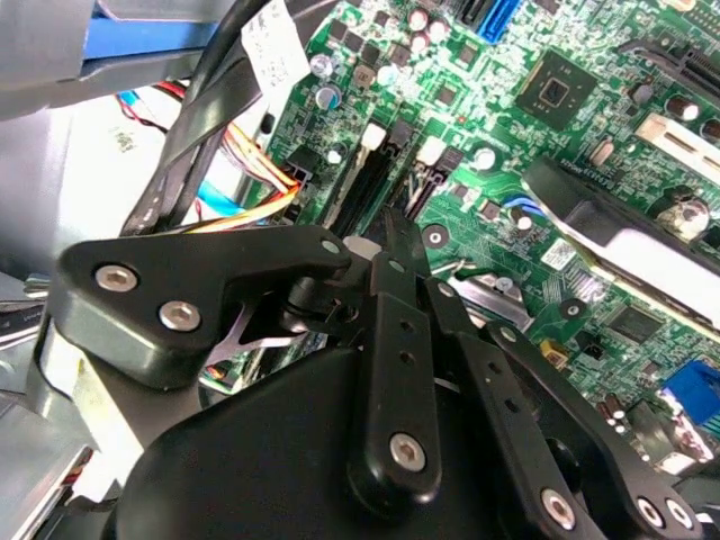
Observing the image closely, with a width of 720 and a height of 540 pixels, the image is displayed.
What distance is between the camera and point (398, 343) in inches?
3.48

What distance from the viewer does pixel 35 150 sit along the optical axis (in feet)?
0.686

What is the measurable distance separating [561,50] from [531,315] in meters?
0.113

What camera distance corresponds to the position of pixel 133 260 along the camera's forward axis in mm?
81

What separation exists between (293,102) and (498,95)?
78 millimetres

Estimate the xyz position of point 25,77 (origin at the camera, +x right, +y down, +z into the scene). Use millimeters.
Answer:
(-48, -27, 63)

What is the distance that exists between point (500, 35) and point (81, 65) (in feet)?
0.431

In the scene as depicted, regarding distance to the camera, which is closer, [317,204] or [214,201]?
[214,201]

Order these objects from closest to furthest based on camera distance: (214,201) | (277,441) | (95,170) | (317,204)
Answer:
(277,441) → (214,201) → (317,204) → (95,170)

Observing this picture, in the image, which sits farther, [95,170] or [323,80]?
[95,170]

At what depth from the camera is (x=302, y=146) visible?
176 mm

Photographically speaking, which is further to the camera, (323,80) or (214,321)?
(323,80)

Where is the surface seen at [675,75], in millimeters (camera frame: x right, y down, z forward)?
(105, -63, 146)

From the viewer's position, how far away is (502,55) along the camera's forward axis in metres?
0.158

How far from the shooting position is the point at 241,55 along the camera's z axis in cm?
10.6

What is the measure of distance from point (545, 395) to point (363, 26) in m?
0.133

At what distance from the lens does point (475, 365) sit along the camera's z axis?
9.5cm

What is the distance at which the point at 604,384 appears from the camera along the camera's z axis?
0.227 metres

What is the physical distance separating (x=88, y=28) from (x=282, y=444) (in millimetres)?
71

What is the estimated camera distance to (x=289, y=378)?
0.078 meters

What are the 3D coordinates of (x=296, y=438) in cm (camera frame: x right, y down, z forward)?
(-0.9, 2.6, 6.7)

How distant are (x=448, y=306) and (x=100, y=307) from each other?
8.6 cm

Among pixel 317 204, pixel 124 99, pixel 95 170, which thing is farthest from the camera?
pixel 95 170
